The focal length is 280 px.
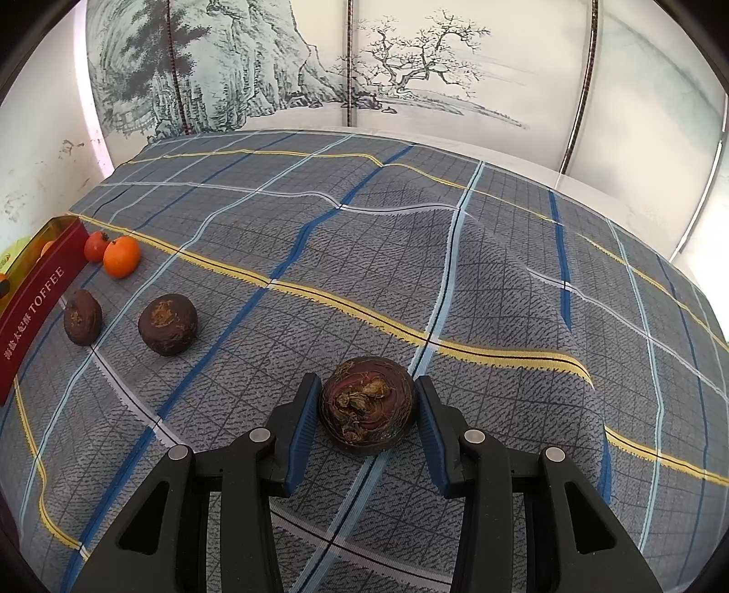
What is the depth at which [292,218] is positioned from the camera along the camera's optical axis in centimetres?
21.6

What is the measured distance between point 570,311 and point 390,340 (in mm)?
135

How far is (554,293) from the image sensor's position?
17.3cm

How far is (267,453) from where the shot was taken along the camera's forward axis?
7.1 centimetres

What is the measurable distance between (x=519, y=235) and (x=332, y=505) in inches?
9.63

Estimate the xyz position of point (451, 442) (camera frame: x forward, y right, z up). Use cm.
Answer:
(7.5, 2.6, -4.0)

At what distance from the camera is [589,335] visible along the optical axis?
0.486 ft

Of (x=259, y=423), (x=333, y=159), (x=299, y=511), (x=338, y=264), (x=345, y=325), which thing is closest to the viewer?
(x=299, y=511)

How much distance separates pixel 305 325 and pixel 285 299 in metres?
0.024

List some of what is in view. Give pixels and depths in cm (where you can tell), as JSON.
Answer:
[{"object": "cloth", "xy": [456, 274], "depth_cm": 17.1}, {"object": "dark brown water chestnut", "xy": [367, 405]}, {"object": "red fruit", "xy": [96, 247]}]

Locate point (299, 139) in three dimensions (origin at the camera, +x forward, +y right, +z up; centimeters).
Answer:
(38.1, -10.6, 27.0)

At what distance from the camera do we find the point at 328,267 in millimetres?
179

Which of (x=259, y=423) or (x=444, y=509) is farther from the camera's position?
(x=259, y=423)

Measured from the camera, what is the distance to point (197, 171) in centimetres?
31.9

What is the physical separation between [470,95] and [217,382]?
2.033 ft

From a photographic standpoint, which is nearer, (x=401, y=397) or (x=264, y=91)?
(x=401, y=397)

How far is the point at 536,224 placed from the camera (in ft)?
0.770

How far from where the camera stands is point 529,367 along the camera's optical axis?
4.61 inches
